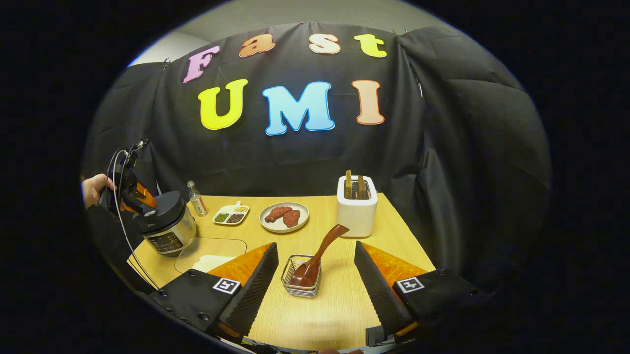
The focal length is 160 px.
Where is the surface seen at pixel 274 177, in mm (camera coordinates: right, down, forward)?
(-223, -20, 824)

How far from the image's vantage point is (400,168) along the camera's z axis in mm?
813

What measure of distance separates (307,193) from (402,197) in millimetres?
561

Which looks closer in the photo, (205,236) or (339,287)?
(339,287)

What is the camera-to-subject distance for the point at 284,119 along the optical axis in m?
0.725

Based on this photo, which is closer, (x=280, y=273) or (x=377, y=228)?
(x=280, y=273)

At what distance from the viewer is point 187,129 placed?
2.149ft

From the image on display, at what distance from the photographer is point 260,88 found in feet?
2.107

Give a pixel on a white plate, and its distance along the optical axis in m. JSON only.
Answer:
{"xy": [284, 216], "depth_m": 0.595}

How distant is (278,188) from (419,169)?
82.1cm

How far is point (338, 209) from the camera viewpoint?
0.447m

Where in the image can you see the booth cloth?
(467,147)

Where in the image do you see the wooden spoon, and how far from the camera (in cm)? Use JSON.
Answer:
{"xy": [318, 258], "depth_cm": 28.3}

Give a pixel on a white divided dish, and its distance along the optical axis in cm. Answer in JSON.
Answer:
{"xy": [230, 215], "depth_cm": 60.9}

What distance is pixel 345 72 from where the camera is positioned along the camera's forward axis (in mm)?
644

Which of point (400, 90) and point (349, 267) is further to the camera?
point (400, 90)

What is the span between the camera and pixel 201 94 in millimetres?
581

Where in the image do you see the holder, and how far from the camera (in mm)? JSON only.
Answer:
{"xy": [356, 212], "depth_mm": 426}

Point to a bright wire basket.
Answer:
(299, 285)

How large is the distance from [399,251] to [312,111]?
0.764 metres

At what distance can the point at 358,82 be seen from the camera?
67.0 cm

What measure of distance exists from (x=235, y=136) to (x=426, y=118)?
42.90 inches

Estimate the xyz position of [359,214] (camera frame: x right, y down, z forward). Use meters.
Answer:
(0.121, 0.109, 0.427)
